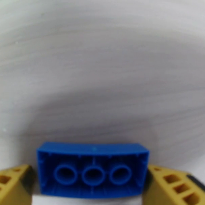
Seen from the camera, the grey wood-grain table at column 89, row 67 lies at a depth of 3.6 in.
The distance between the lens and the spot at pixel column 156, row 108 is 3.8 in.
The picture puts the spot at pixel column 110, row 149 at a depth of 3.0 in.
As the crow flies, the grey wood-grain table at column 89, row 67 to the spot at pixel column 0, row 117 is 3.0 in.
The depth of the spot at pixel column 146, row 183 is 3.2 in.
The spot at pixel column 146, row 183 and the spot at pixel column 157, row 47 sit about 4.0 in from each other.
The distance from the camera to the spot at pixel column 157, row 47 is 3.9 in.
